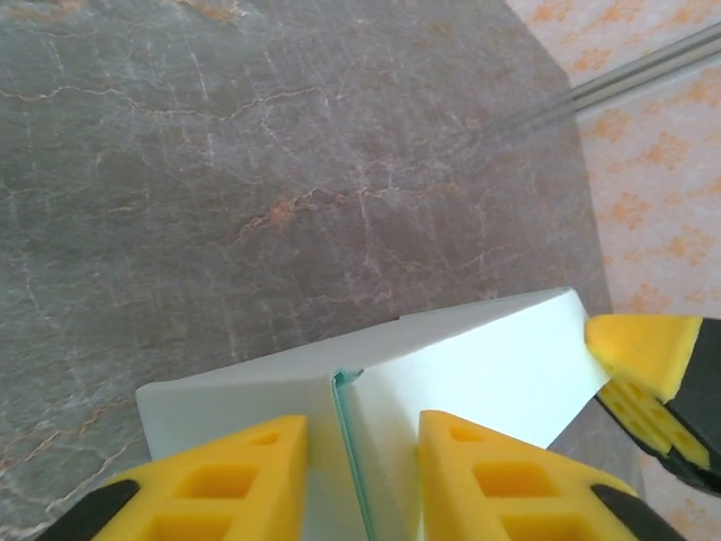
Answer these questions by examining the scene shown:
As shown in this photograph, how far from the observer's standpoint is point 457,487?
0.206 feet

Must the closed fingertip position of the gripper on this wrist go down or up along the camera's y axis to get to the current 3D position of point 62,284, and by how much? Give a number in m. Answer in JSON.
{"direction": "up", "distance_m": 0.030}

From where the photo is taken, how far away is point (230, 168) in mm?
200

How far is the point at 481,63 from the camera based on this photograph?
0.437 meters

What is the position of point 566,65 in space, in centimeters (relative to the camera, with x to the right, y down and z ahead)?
(31.6, -30.8, 65.7)

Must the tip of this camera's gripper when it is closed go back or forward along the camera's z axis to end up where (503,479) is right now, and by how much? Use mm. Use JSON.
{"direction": "back", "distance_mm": 22}

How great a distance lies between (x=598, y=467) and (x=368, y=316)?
1.212ft

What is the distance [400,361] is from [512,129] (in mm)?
428

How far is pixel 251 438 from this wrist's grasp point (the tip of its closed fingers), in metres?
0.025

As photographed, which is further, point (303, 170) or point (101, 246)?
point (303, 170)

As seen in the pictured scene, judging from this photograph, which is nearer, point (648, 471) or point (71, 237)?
point (71, 237)

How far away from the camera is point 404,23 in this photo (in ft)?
1.122

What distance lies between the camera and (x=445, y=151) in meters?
0.348

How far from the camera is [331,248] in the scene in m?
0.237

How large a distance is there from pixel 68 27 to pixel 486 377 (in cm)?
18.8

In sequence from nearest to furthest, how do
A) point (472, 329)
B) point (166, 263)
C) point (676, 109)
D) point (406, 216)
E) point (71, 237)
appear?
point (472, 329) → point (71, 237) → point (166, 263) → point (406, 216) → point (676, 109)

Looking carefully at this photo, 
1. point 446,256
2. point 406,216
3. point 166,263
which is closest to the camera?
point 166,263

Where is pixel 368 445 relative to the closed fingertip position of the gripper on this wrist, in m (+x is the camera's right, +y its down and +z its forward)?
(0.002, -0.001, -0.008)

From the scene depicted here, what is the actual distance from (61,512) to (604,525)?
0.487ft

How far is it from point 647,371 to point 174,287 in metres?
0.183

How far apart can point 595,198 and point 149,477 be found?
76.5 centimetres

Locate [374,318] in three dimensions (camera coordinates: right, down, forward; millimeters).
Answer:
(11, 26, 250)

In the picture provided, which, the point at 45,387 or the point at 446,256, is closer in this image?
the point at 45,387

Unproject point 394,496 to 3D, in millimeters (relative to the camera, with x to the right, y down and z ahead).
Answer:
(8, 43, 85)

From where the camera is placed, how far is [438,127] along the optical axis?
1.140ft

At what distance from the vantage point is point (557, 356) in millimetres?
162

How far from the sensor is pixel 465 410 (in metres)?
0.113
